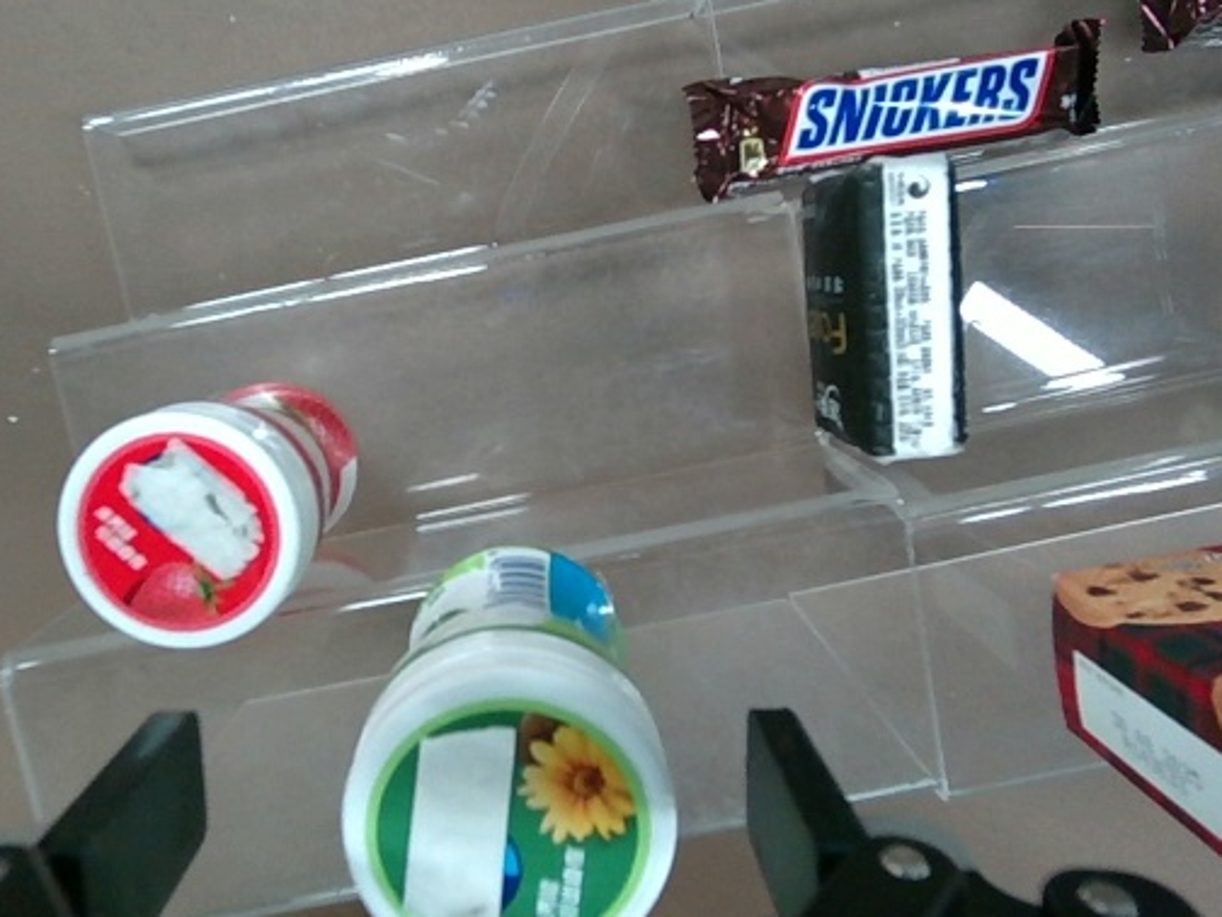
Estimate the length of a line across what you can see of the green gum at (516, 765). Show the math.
Actual span ≈ 5.3 cm
Edge pixels: (341, 828), (650, 718)
Span in the image = √((650 − 341)² + (828 − 718)²) = 328 px
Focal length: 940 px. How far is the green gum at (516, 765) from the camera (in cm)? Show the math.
Distance = focal length × actual span / span in the image = 940 × 5.3 / 328 = 15.2 cm
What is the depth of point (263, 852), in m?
0.241
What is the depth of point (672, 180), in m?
0.367
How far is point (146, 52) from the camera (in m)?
0.363
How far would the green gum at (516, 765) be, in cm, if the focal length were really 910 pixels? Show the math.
Distance = focal length × actual span / span in the image = 910 × 5.3 / 328 = 14.7 cm
